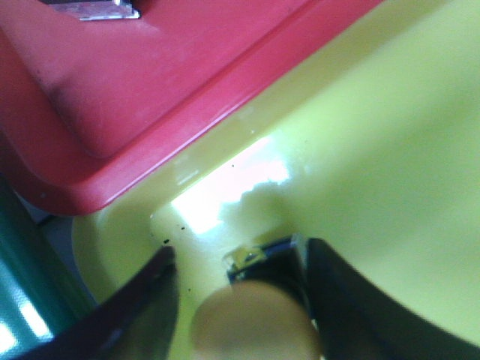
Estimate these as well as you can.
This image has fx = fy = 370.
Operator: Before grasping the red tray at (165, 75), should you move the gripper right?
A. No B. Yes
Robot: A. No
Operator: Give the two-axis move, ignoring depth, that centers the gripper on the yellow tray at (374, 135).
A. 6 cm left, then 3 cm down B. 6 cm right, then 3 cm down C. 6 cm right, then 3 cm up D. 6 cm left, then 3 cm up
Robot: C. 6 cm right, then 3 cm up
Operator: Determine if the end effector, advanced 3.5 cm along its pointing direction, would still be short of the yellow tray at (374, 135).
A. Yes B. No
Robot: A. Yes
Operator: fingers to the yellow button at (256, 322) how far
A. 2 cm B. 3 cm
Robot: A. 2 cm
Operator: The red tray at (165, 75) is how far from the camera?
A. 52 cm B. 11 cm C. 31 cm D. 18 cm
Robot: D. 18 cm
Operator: Looking through the gripper camera, what's the vertical distance between the gripper's aim line and the red tray at (165, 75)?
A. 5 cm down B. 5 cm up
Robot: B. 5 cm up
